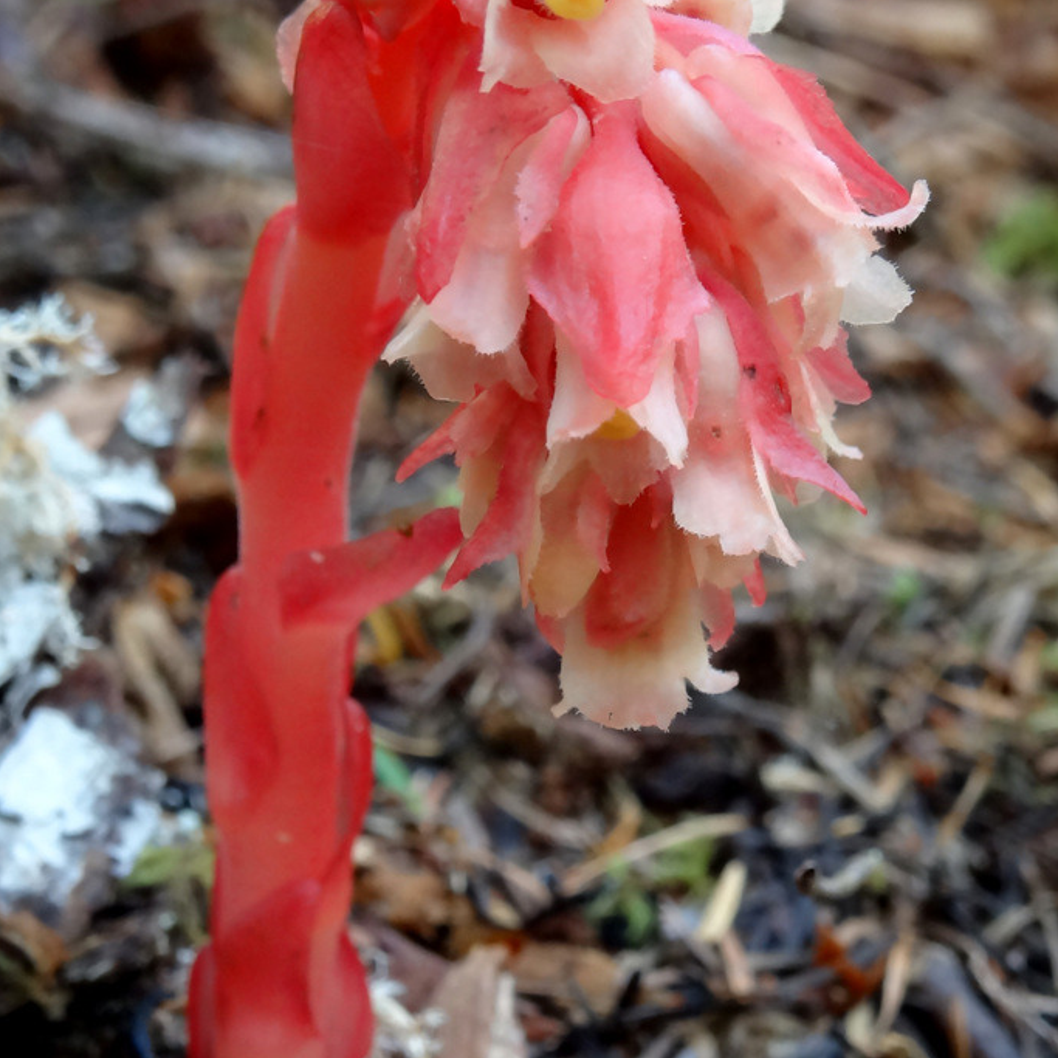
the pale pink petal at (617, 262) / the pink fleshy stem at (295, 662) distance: 0.035 meters
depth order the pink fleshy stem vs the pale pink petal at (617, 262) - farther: the pink fleshy stem
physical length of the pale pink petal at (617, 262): 0.013 meters
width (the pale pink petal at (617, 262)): 0.007 meters
